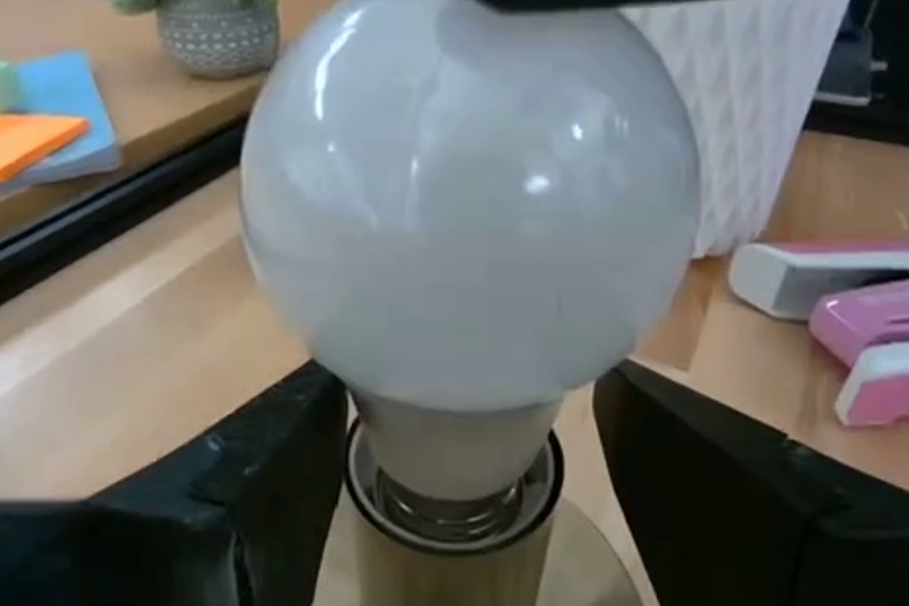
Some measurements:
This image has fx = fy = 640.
> Suppose a haze effect is added that grows stronger toward the top of the picture; which of the socket or the lightbulb looks hazier?
The lightbulb.
> Starting a slow downward pan at the top of the picture, which would a viewer see before the other: the socket or the lightbulb?
The lightbulb.
